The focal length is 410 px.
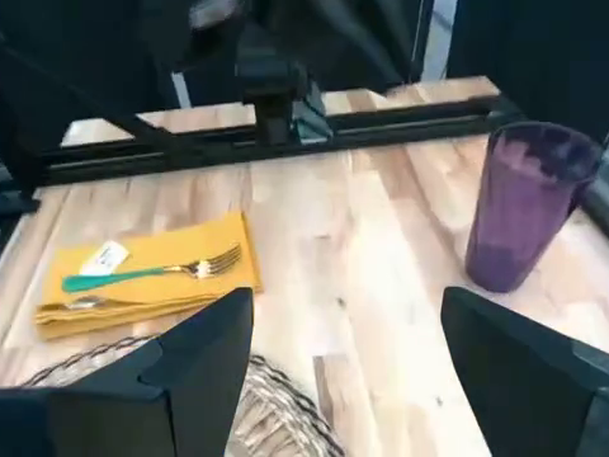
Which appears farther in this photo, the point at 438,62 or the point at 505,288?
the point at 438,62

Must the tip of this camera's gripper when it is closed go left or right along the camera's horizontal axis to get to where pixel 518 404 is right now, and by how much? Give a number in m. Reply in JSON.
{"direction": "right", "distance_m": 0.027}

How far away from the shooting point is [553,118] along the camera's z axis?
63.18 inches

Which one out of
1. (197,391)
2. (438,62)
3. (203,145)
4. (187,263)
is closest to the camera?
(197,391)

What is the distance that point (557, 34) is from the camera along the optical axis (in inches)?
54.27

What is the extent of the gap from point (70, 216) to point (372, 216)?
0.403 metres

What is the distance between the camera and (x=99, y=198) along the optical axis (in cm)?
57.9

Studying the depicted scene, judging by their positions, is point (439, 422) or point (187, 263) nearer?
point (439, 422)

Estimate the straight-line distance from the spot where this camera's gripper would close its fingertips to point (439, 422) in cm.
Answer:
29.0

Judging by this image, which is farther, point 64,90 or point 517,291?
point 64,90

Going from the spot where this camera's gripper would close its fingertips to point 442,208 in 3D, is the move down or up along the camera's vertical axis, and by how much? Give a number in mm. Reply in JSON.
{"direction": "up", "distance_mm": 44}

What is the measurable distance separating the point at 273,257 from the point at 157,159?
26.2 centimetres

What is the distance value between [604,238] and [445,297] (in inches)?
19.12

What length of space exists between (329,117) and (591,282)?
0.425 meters

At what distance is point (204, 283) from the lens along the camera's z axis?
1.465 ft

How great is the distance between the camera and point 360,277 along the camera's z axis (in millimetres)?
453

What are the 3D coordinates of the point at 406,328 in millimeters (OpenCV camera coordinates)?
(101, 98, 405)

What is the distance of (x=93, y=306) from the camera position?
425mm

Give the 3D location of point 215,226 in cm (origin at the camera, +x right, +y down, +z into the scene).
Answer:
(-11.0, -0.2, 51.0)

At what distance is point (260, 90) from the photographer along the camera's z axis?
545mm

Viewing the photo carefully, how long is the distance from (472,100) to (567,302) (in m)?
0.391

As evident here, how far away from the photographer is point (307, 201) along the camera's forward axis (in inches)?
21.64

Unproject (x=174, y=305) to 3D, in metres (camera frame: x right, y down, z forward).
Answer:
(-0.136, 0.080, 0.430)

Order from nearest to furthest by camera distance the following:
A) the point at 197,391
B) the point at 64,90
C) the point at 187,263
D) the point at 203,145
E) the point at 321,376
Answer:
the point at 197,391, the point at 321,376, the point at 187,263, the point at 64,90, the point at 203,145

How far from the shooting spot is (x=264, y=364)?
380 millimetres

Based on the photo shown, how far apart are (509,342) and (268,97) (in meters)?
0.533

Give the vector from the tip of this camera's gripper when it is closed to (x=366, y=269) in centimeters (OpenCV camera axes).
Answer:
(5.7, 2.7, 35.1)
